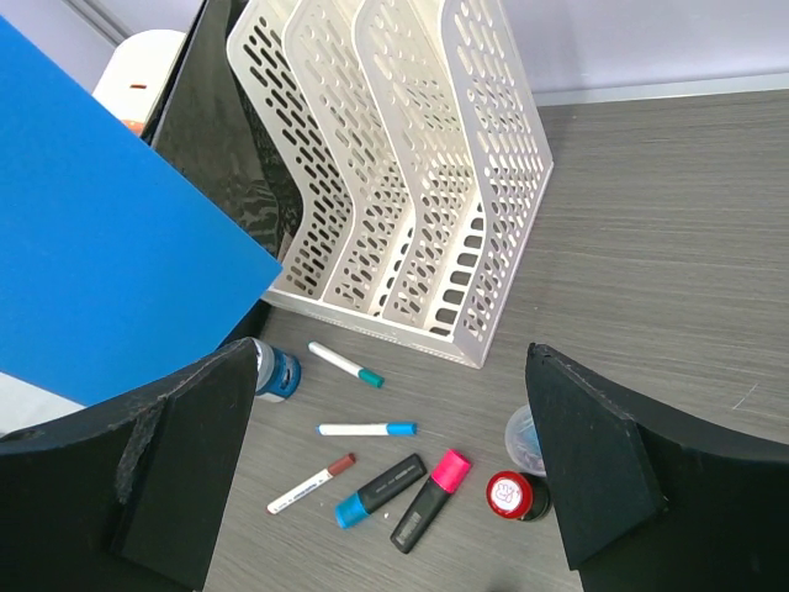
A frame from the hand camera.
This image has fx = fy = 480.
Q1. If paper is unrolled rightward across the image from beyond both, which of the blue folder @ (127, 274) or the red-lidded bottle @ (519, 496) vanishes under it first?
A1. The blue folder.

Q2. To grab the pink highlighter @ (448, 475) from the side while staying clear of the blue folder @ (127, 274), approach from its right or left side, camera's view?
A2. Right.

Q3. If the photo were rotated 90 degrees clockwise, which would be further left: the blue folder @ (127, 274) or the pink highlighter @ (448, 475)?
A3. The pink highlighter.

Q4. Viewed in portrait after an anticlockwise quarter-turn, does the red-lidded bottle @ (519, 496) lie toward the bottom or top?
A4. Top.

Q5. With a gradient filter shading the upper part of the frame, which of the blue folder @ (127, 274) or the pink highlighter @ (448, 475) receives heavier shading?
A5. The blue folder.

